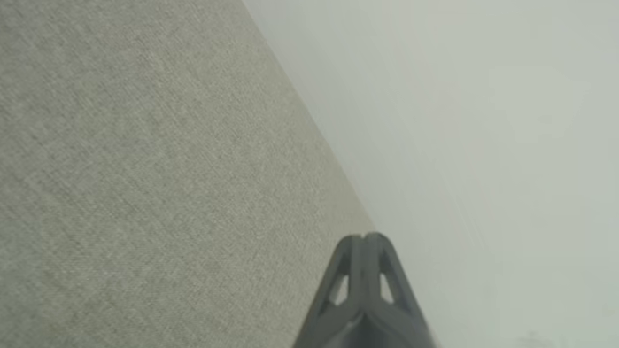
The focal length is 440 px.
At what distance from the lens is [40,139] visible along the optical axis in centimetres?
18.2

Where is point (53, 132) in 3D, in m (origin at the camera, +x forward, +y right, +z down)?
(0.187, -0.099, -0.016)

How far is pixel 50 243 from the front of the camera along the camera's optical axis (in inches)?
6.67

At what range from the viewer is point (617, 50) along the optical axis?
20.72 inches

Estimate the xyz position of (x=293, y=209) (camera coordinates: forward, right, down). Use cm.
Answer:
(31.6, -1.0, 2.5)

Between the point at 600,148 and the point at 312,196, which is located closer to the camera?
the point at 312,196

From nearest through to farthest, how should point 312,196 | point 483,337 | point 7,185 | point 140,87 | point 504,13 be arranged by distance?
1. point 7,185
2. point 140,87
3. point 312,196
4. point 504,13
5. point 483,337

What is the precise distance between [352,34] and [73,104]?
46.7 cm

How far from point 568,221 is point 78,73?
0.704 metres

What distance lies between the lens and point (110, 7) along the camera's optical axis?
9.50 inches

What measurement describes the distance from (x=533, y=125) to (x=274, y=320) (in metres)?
0.518

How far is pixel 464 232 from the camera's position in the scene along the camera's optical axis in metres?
0.717

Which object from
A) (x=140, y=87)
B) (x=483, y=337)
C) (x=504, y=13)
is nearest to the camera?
(x=140, y=87)

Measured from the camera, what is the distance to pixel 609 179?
60.8 cm

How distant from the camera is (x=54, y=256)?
16.9 cm

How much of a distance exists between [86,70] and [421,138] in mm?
517

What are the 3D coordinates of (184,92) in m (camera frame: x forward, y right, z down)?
(0.265, -0.069, -0.046)

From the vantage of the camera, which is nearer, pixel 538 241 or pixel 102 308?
pixel 102 308

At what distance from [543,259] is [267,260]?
2.050 feet

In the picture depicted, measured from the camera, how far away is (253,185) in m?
0.286

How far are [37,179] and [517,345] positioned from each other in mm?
910

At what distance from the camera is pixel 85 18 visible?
224 mm
